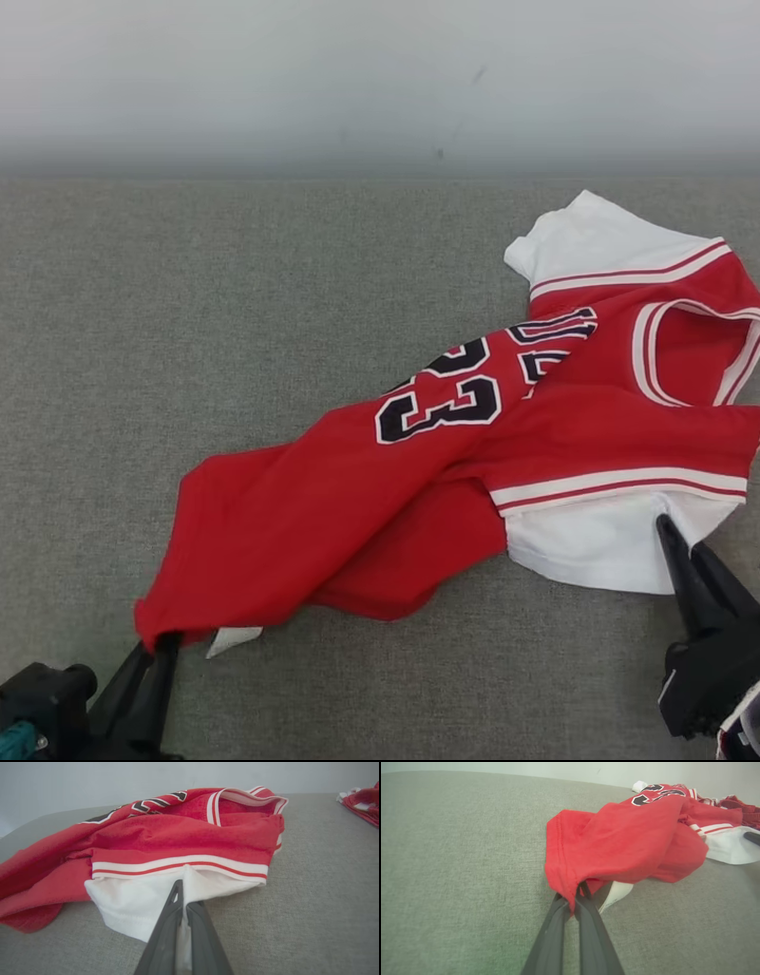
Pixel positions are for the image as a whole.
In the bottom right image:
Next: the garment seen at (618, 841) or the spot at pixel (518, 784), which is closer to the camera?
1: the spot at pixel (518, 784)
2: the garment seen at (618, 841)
2

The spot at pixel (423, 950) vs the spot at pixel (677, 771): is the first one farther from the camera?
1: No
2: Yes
1

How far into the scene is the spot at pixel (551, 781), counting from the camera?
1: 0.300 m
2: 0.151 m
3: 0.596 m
1

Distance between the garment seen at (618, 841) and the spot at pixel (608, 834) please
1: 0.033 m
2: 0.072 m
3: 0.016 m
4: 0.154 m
3

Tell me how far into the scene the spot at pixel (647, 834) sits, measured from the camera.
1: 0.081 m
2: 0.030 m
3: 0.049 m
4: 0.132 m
4

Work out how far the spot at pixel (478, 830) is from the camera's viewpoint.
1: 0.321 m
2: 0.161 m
2

